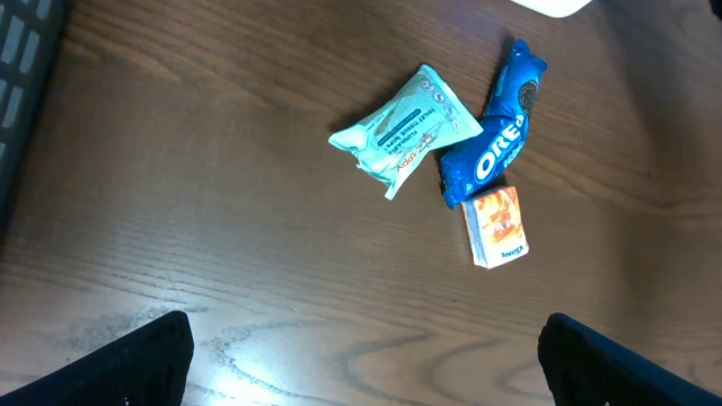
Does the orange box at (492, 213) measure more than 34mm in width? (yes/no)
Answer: Yes.
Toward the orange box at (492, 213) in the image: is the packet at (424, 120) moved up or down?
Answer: Down.
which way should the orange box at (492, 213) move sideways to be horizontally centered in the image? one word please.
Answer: Left.
